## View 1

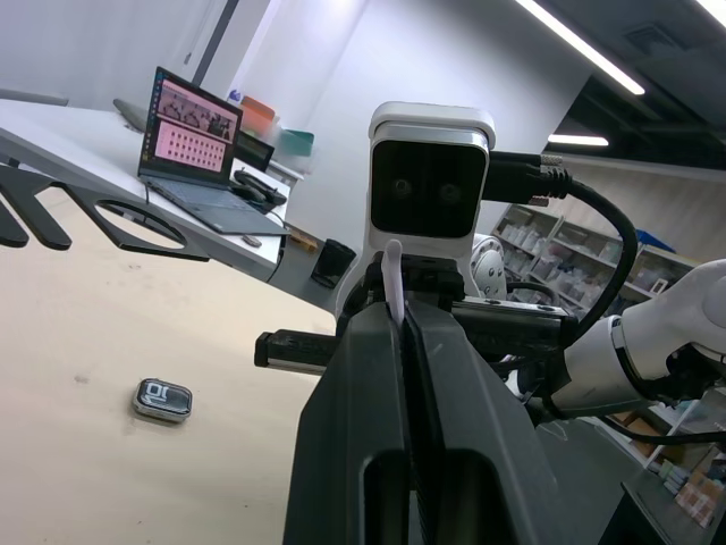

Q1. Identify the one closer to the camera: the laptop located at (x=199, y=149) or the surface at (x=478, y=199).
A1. The surface at (x=478, y=199).

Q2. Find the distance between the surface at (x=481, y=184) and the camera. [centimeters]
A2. 16.6 cm.

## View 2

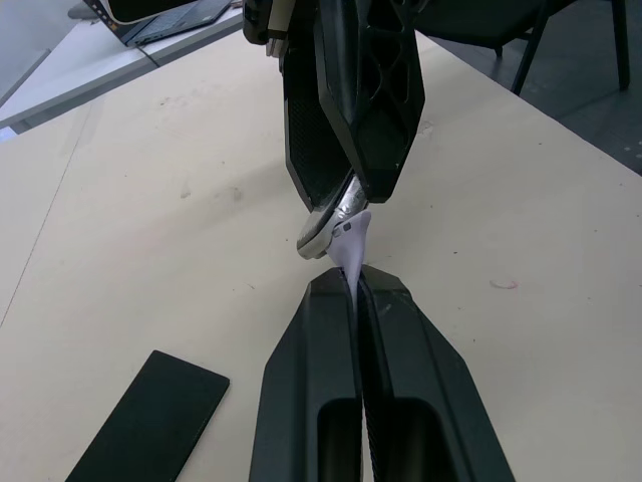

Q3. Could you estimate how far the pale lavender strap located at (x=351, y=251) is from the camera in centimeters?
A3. 8.9 cm.

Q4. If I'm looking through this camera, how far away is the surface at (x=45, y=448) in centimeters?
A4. 21.0 cm.

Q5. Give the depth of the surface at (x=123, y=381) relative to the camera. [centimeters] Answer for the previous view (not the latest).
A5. 34.1 cm.

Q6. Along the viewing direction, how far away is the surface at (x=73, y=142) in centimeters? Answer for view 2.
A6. 52.8 cm.

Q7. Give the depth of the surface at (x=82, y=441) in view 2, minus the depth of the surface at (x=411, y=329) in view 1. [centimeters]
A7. 12.5 cm.

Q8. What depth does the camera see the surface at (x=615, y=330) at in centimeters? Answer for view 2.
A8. 15.2 cm.

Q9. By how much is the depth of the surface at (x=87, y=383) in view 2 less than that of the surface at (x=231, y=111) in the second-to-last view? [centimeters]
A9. 83.2 cm.

